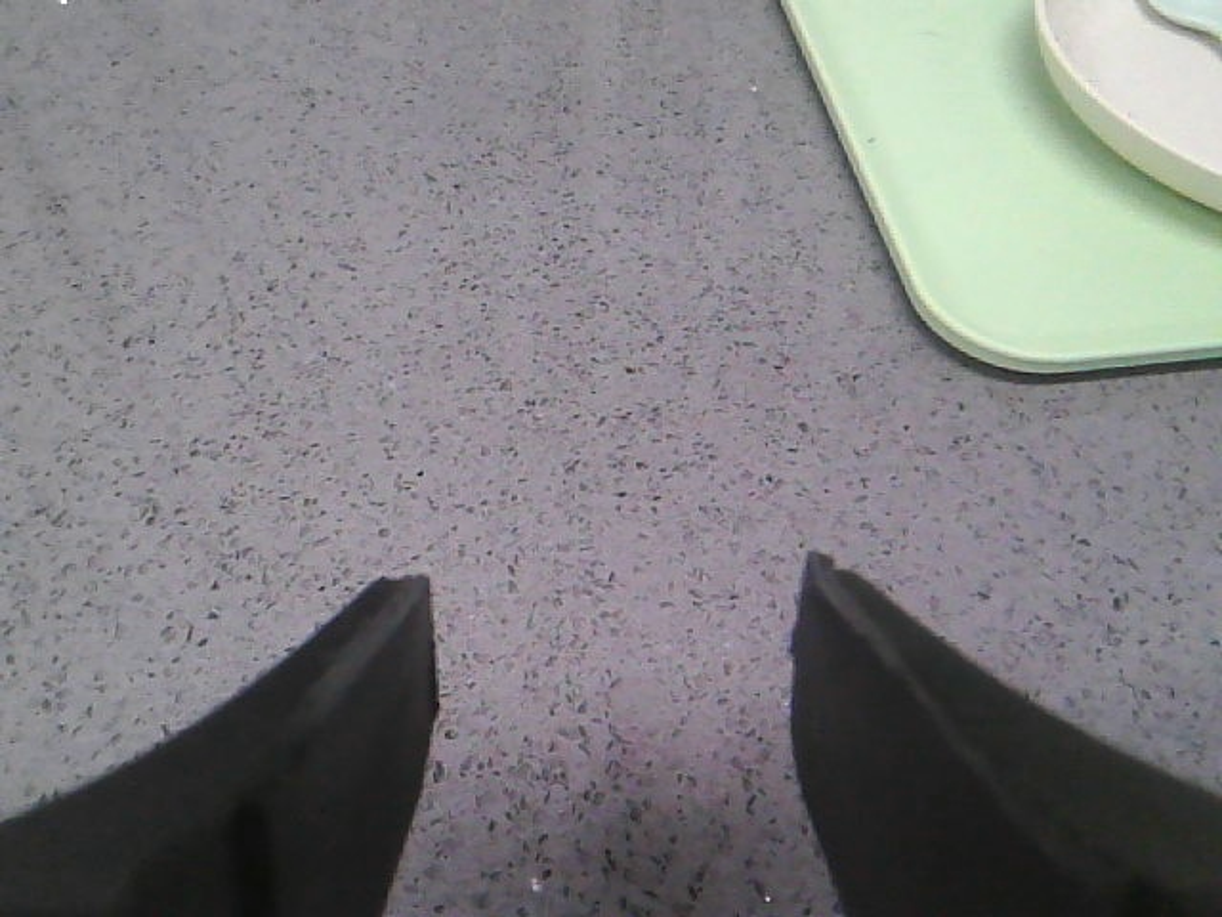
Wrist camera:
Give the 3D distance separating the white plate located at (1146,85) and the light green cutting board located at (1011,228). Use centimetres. 10.6 cm
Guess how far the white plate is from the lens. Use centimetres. 36.1 cm
